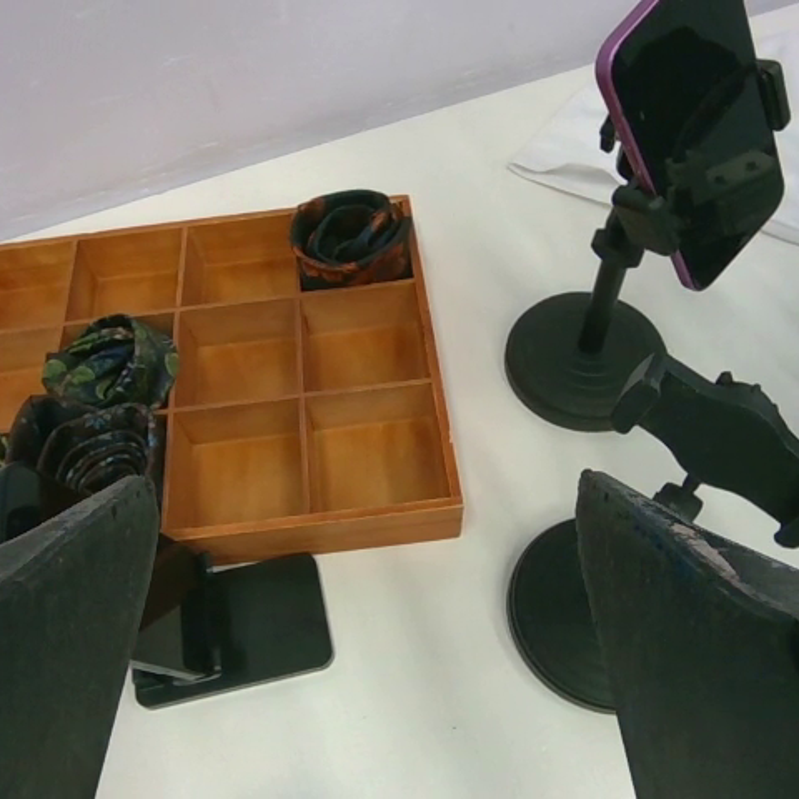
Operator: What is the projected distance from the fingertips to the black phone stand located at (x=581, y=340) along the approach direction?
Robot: ~0.259 metres
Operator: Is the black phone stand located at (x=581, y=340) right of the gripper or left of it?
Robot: Right
